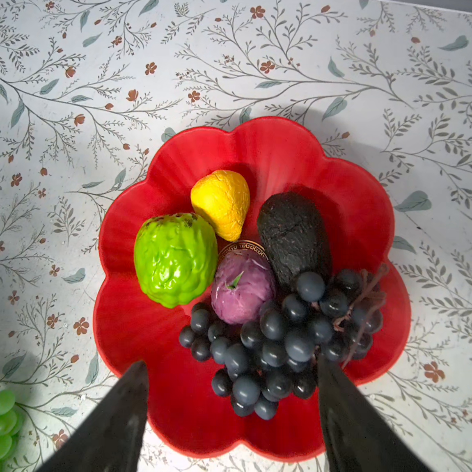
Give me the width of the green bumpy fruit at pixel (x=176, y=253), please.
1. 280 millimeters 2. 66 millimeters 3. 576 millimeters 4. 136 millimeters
2. 66 millimeters

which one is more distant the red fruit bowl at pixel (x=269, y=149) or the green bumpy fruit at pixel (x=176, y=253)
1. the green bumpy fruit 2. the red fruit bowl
2. the red fruit bowl

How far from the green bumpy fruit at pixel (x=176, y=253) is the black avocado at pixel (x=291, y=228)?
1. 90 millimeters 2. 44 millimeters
1. 90 millimeters

